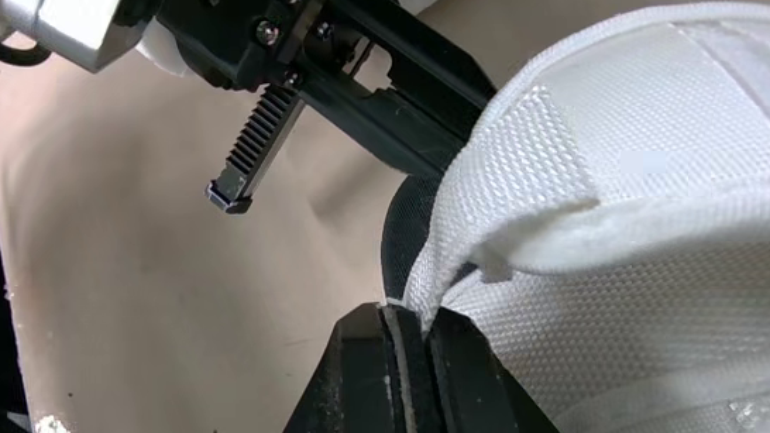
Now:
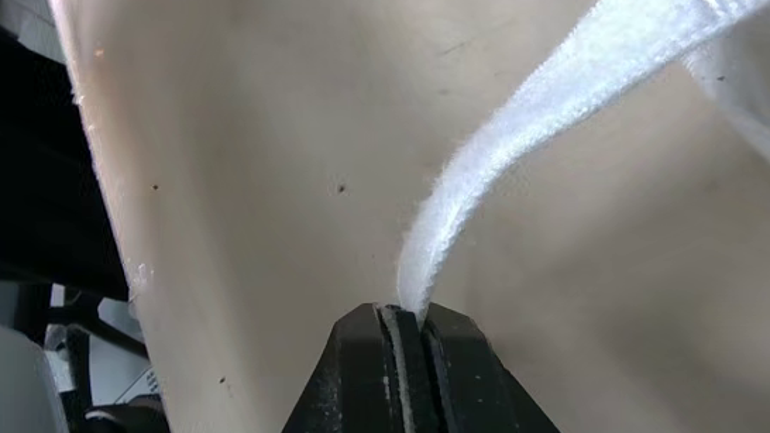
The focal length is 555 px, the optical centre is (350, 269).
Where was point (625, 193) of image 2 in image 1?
out of view
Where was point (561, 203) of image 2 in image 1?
out of view
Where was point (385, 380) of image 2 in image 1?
on the gripper
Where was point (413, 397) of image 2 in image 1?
on the gripper
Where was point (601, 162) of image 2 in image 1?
out of view
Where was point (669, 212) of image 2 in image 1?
out of view
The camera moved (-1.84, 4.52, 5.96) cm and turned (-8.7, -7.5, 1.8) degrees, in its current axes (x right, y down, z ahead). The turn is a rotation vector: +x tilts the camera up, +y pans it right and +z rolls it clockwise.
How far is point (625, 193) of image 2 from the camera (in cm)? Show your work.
Match in image 1: out of view, so can't triangulate
Estimated depth ≈ 9.2 cm
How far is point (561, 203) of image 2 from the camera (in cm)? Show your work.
Match in image 1: out of view, so can't triangulate
Estimated depth ≈ 9.7 cm
